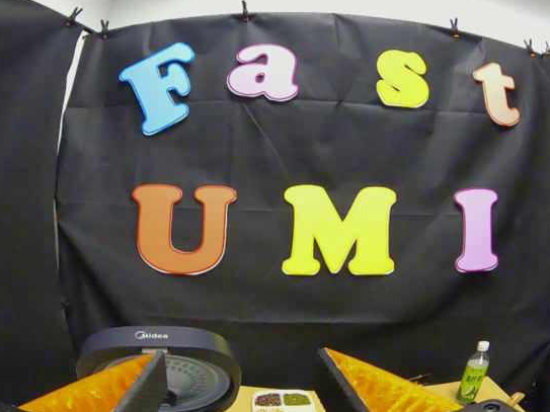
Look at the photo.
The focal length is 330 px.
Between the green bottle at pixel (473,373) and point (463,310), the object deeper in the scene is point (463,310).
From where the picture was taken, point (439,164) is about eight hundred eighty-nine millimetres away.
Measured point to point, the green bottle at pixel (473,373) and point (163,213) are nine hundred sixty-four millimetres apart.
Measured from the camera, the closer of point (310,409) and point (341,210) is point (310,409).
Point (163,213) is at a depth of nine hundred thirteen millimetres.
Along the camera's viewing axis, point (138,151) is nine hundred thirty-five millimetres out.
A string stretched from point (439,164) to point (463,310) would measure five hundred eleven millimetres.
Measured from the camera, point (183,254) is eight hundred ninety-eight millimetres away.
